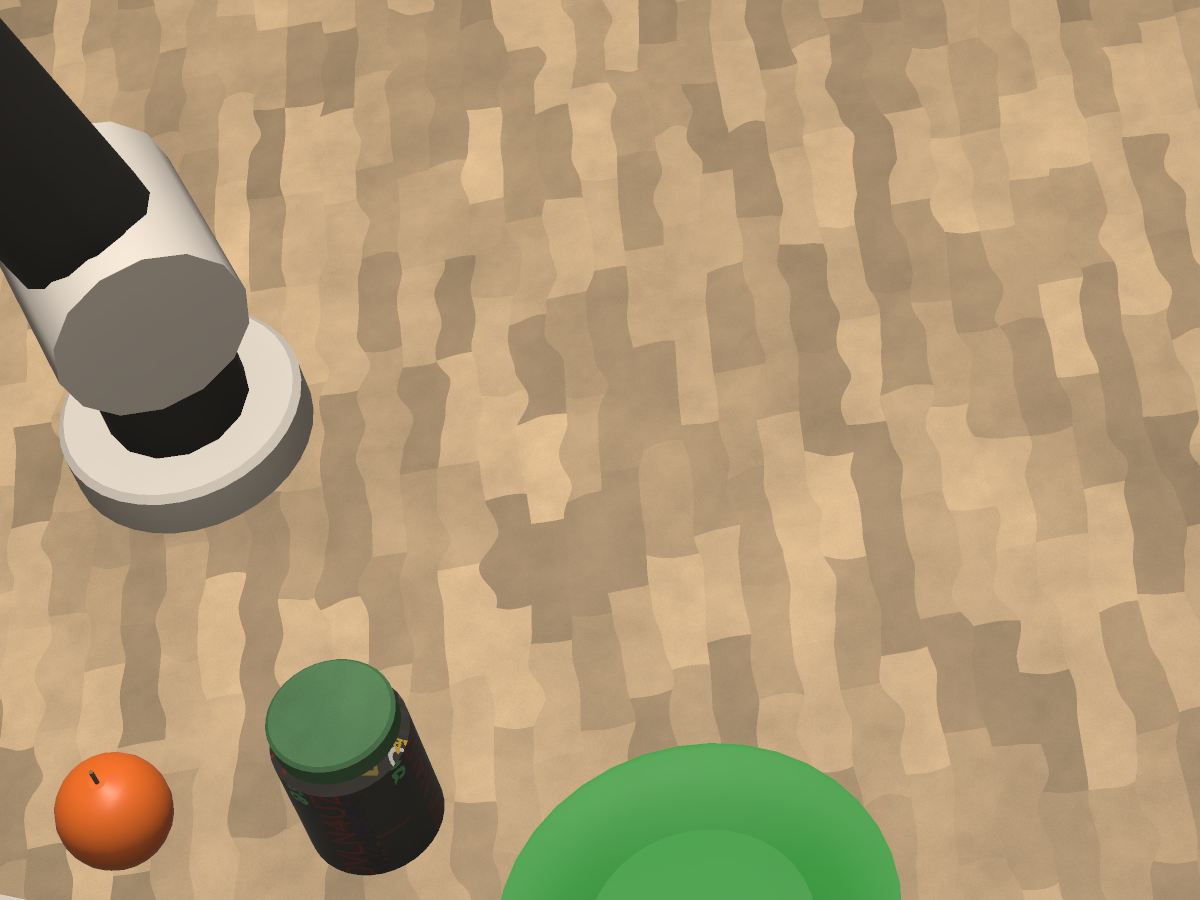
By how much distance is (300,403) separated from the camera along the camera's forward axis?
170.6cm

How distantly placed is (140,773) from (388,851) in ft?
0.450

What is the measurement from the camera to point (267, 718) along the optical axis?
1.482 meters

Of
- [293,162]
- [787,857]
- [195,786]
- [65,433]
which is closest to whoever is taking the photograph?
[787,857]

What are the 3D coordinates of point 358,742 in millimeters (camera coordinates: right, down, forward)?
(-118, 143, 1462)

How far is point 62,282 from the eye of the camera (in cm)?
156.4

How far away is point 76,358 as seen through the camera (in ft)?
5.174

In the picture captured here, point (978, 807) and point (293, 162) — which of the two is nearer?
point (978, 807)

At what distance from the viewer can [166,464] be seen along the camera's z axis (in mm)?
1688

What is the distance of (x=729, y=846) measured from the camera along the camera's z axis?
4.928 feet

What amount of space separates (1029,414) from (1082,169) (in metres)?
0.183

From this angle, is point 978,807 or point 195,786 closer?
point 978,807

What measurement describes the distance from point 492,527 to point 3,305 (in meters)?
0.378

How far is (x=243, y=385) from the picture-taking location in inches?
67.02

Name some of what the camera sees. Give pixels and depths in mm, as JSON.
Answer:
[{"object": "jar", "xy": [354, 767], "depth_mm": 1459}]

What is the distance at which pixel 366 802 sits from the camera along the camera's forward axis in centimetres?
147.8

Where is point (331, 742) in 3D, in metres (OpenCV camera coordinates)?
(-0.131, 0.143, 1.465)

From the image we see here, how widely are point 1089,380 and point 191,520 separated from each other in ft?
1.662
